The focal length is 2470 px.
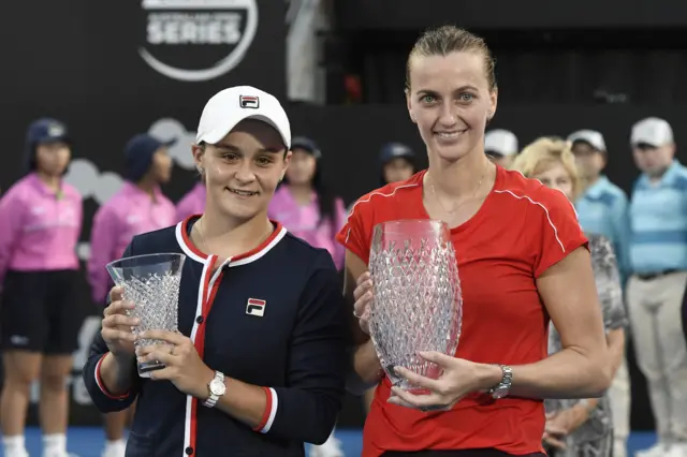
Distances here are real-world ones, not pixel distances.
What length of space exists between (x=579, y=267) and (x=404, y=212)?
0.39 metres

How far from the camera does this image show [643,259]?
551 inches

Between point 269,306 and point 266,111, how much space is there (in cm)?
38

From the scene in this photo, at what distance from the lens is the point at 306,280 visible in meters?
4.82

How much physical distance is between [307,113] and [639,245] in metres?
2.84

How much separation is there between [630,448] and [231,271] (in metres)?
10.3

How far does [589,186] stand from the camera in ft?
48.3

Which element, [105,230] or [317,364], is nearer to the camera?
[317,364]

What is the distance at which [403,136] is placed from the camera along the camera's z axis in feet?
52.4

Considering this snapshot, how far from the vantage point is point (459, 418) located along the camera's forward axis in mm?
4480

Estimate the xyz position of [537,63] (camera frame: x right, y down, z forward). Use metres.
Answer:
(1.89, -1.61, 24.06)

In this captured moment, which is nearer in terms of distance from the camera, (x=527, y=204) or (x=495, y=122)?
(x=527, y=204)

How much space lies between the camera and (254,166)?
4.79 meters

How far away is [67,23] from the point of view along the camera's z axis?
16.1 m

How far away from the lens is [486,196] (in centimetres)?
462

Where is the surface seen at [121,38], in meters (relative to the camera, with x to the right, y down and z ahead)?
(-1.44, -1.24, 16.02)

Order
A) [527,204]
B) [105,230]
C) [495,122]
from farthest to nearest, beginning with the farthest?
[495,122]
[105,230]
[527,204]

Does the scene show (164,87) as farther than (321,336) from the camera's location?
Yes

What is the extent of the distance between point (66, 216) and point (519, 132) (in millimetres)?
3628

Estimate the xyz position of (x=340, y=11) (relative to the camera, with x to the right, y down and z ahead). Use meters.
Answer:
(-0.02, -1.91, 21.67)

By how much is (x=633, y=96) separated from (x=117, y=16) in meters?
8.47

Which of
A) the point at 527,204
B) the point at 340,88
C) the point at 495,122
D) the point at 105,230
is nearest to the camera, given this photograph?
the point at 527,204

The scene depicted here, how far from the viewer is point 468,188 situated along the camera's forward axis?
4664mm
